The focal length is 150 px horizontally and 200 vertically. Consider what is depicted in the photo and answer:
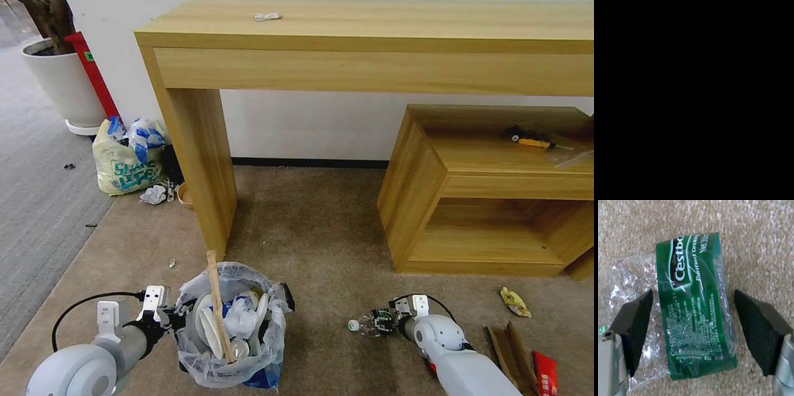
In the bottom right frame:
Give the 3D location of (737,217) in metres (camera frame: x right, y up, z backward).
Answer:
(0.036, 0.053, -0.133)

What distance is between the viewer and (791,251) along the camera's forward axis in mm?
127

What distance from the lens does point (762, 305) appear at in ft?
0.346

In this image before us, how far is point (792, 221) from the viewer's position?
0.415ft

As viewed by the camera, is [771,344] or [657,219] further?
[657,219]

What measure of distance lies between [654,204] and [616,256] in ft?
0.168

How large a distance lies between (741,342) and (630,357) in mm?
94

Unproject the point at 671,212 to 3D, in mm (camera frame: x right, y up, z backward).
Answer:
(-23, 59, -134)

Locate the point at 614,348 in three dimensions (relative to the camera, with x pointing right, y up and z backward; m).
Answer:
(-0.042, -0.019, -0.071)

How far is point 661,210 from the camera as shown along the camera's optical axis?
13.4 centimetres

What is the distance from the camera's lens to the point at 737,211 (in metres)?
0.133

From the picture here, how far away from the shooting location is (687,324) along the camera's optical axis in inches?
4.50

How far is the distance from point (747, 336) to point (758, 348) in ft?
0.041

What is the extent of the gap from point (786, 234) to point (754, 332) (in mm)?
68

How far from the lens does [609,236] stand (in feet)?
0.430

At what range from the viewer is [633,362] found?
86 millimetres

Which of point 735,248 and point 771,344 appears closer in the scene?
point 771,344

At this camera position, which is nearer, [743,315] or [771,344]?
[771,344]

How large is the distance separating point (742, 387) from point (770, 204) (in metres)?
0.118

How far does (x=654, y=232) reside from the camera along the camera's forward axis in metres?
0.137

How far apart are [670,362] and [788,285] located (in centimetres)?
10.6
